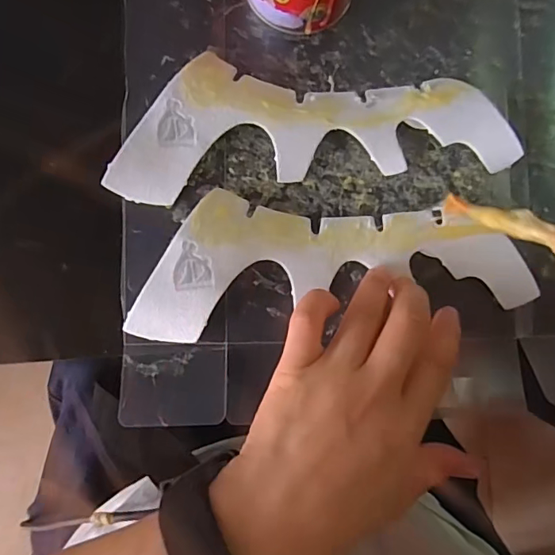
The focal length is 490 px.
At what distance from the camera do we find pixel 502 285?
274 mm

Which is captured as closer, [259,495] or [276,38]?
[259,495]

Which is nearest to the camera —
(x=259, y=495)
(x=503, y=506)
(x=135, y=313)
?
(x=259, y=495)

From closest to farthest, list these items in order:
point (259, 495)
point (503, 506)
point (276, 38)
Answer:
point (259, 495), point (276, 38), point (503, 506)

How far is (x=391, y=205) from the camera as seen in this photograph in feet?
0.919

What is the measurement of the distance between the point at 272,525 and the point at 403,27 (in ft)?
0.894

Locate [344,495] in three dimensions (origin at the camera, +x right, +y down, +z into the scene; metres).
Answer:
(0.028, 0.090, 0.201)

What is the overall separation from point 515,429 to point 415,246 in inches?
35.37

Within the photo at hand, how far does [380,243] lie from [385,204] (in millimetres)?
24

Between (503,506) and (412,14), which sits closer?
(412,14)

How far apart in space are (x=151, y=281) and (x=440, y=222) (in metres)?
0.163

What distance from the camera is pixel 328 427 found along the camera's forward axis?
208 millimetres

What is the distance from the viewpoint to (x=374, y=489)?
0.675ft

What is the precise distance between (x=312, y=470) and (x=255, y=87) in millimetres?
201

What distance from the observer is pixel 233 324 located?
0.271m

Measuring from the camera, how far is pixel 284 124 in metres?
0.268

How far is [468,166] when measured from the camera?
11.03 inches

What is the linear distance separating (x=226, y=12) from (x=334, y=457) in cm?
24.7

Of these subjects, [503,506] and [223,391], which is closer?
[223,391]

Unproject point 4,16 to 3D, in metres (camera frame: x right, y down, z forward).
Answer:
(-0.162, -0.155, 0.289)

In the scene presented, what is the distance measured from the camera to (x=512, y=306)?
0.274m

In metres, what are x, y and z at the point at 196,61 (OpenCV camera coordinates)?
(-0.045, -0.121, 0.272)

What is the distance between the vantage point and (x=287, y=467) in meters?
0.203
